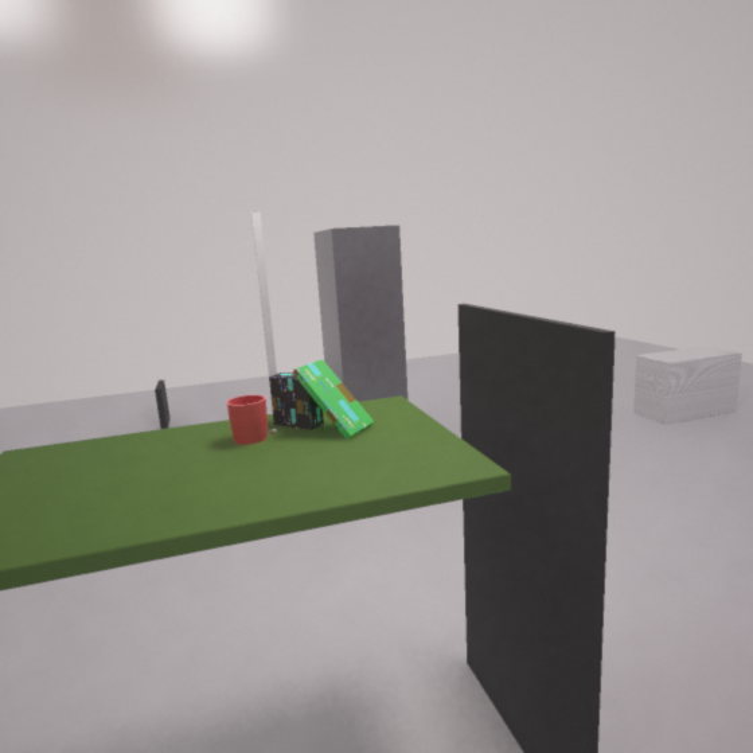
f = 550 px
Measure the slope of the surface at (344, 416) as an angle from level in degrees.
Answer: 47
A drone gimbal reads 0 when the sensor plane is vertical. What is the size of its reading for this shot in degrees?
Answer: 13
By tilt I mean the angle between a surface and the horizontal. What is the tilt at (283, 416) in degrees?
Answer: 90
